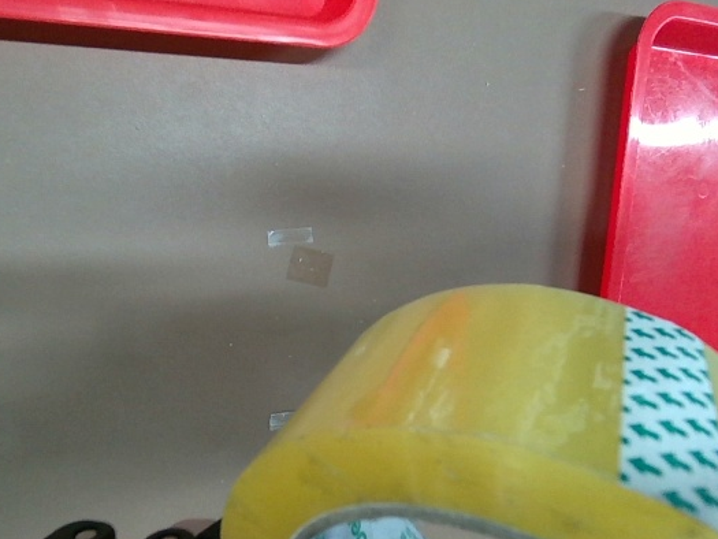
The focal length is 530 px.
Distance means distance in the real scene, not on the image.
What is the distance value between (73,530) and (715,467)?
121 mm

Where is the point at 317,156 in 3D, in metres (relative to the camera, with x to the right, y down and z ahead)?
(-0.028, -0.074, 0.353)

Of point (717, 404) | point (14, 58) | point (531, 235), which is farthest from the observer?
point (531, 235)

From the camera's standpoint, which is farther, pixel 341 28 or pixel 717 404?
pixel 341 28

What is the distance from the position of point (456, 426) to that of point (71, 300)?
0.300m

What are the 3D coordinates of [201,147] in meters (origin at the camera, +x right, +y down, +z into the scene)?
(-0.096, -0.075, 0.323)

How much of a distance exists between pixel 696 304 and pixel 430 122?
330mm

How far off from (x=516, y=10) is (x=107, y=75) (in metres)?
0.283

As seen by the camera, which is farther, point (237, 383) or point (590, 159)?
point (590, 159)

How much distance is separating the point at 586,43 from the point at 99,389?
431 mm

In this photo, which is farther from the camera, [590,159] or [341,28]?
[590,159]

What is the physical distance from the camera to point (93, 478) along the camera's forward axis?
0.327 meters

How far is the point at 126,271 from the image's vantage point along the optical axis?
0.317 meters

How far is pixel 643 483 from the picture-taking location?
6.7 cm

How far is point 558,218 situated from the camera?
17.32 inches

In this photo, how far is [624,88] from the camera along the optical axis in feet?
1.452

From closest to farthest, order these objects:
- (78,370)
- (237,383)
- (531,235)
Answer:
(78,370), (237,383), (531,235)

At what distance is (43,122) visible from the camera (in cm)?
28.8

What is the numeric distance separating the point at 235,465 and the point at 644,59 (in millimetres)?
425

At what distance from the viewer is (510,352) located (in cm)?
8.4

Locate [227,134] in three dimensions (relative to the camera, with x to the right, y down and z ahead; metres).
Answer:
(-0.082, -0.083, 0.329)

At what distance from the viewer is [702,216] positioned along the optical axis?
1.626 ft

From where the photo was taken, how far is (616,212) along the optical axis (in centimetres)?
43.0
